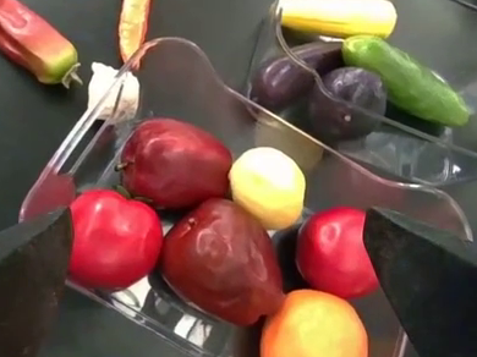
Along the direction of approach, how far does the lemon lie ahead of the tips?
Close to 15.7 cm.
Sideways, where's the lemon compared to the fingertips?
4.6 cm to the right or so.
